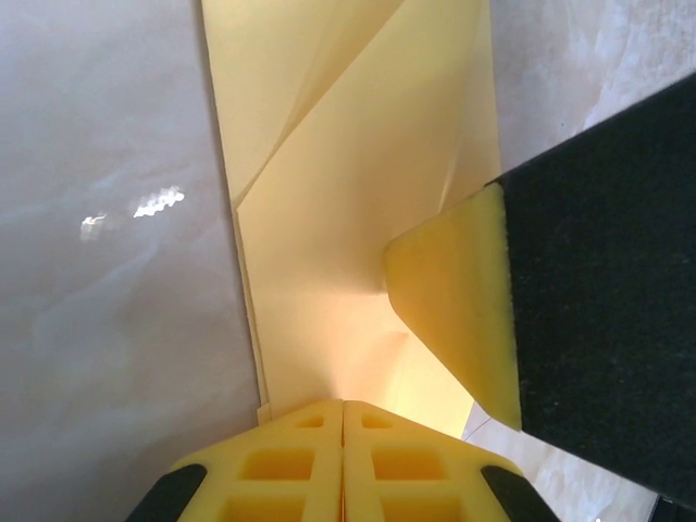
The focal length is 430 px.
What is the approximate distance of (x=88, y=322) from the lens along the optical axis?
0.208ft

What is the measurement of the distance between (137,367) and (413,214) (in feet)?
0.232

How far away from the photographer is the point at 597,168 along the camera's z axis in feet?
0.151

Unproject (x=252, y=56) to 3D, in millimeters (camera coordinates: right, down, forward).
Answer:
(-16, -38, 77)

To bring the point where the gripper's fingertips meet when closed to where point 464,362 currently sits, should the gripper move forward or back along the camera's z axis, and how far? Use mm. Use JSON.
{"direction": "back", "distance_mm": 24}

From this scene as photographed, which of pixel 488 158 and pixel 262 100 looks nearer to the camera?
pixel 262 100

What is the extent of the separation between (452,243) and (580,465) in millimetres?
190

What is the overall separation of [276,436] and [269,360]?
15mm

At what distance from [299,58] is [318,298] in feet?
0.158

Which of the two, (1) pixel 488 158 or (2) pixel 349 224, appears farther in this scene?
(1) pixel 488 158

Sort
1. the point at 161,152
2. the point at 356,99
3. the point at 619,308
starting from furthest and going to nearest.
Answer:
the point at 356,99 → the point at 161,152 → the point at 619,308

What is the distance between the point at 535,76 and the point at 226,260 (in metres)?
0.126

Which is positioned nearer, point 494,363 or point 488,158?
point 494,363

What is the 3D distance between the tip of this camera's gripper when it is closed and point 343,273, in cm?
3.2

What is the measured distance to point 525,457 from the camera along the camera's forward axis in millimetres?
162

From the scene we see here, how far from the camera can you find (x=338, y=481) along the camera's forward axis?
0.201ft

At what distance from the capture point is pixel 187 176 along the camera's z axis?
0.071 m

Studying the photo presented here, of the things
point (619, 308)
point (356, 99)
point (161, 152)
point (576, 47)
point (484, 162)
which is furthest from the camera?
point (576, 47)

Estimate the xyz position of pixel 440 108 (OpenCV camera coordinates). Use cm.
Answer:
(2.6, -4.1, 11.3)

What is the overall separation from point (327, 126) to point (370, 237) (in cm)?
2.6

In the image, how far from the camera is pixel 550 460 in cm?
17.7

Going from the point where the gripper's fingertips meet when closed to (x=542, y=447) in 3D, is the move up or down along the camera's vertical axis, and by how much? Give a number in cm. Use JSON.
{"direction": "down", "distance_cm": 3.9}

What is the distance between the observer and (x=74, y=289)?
6.2 cm

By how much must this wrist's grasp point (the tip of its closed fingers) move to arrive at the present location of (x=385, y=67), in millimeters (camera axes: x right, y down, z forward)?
(9, -80, 5)

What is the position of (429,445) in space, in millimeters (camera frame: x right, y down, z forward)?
(15, 30, 71)

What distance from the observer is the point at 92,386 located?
0.064 metres

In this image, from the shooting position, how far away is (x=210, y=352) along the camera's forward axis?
0.076 meters
